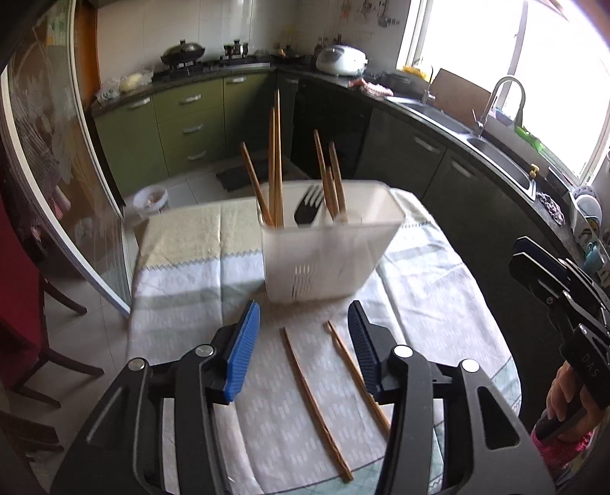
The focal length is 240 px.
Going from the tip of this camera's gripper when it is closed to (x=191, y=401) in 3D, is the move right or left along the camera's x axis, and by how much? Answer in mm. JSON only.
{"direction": "left", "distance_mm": 33}

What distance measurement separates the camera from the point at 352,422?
226 millimetres

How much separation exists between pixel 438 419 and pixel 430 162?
2.965 feet

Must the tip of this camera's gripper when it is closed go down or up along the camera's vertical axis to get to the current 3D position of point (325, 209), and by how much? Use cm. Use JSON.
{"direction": "up", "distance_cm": 8.0}

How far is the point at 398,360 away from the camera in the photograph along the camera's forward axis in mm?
74

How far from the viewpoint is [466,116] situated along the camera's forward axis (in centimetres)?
90.7

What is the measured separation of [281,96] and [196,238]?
148.2 cm

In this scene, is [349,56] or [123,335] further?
[349,56]

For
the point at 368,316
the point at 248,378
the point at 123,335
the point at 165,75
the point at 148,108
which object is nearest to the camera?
the point at 248,378

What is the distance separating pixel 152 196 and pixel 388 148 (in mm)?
1397

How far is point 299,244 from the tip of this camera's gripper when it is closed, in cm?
9.1

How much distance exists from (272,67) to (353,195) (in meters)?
1.600

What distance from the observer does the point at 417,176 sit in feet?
2.966

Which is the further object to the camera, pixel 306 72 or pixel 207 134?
pixel 207 134

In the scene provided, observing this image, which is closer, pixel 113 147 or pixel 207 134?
pixel 113 147

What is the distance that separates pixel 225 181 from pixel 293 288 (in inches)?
60.89

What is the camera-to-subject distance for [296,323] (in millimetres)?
305

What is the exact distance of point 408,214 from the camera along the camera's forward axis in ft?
1.562

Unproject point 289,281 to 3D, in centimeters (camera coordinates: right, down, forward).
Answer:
(-1.6, 3.6, 26.7)

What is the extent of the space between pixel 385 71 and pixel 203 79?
121.2 cm

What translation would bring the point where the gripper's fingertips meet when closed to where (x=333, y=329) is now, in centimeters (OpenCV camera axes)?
(4.0, 7.2, 17.0)

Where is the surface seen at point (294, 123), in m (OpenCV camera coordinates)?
(-0.062, -0.873, 1.451)

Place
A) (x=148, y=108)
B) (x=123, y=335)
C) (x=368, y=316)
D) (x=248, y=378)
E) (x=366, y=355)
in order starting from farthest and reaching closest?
(x=148, y=108) > (x=123, y=335) > (x=368, y=316) > (x=248, y=378) > (x=366, y=355)

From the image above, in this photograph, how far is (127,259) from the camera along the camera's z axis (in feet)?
3.588

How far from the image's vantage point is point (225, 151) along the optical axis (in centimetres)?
161.9

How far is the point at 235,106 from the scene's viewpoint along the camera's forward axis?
1.371 metres

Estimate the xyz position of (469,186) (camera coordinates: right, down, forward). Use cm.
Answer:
(63.3, -24.2, 70.9)
